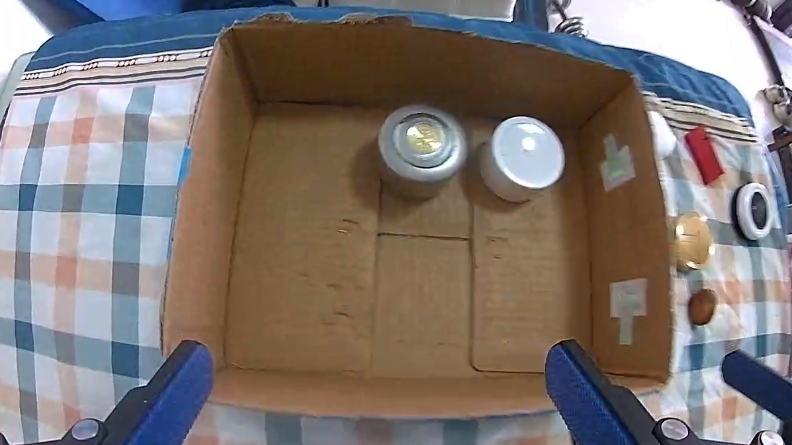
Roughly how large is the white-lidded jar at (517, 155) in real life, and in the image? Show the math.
True size ≈ 6.4 cm
Edges: (495, 128), (544, 189)
Apparent size = sqrt((544 - 495)^2 + (189 - 128)^2) = 78 px
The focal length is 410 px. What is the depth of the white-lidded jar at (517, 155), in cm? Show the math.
Depth = focal length * true size / apparent size = 410 * 6.4 / 78 = 33.6 cm
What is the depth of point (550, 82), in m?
0.301
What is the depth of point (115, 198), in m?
0.326
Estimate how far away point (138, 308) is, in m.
0.306
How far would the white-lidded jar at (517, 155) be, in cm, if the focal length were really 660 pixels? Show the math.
Depth = focal length * true size / apparent size = 660 * 6.4 / 78 = 54.2 cm
